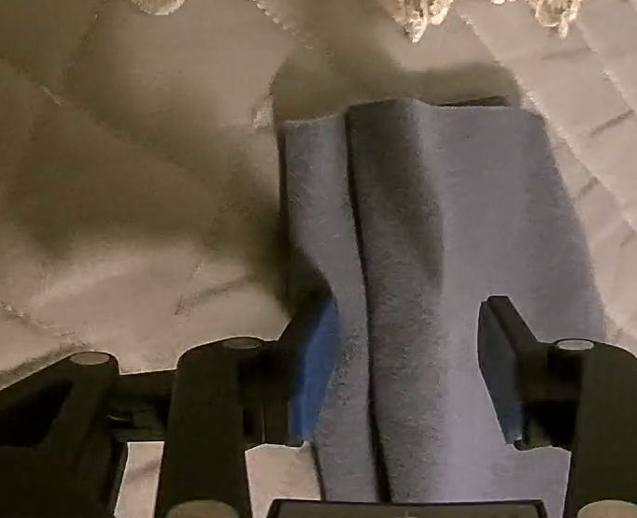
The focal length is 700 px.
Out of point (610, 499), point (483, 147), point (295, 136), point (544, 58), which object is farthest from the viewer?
point (544, 58)

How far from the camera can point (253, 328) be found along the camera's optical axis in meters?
0.168

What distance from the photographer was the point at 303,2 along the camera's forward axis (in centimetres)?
16.2

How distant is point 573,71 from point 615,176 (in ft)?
0.175

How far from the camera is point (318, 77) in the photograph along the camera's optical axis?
0.169 m

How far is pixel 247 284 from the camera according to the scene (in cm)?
16.5

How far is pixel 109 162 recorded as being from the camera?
14.3cm

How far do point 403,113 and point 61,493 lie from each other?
0.412ft

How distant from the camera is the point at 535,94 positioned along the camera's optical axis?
0.744 feet

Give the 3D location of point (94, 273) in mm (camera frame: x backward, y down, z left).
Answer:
(-145, 4, 48)

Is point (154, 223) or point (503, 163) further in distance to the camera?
point (503, 163)

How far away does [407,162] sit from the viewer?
0.548 feet

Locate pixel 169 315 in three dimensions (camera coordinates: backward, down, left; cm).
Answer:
(-15.5, 1.3, 3.4)

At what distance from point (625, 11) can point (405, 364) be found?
0.196m

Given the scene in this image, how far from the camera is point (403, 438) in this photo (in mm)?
171

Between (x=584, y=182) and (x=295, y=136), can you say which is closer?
(x=295, y=136)
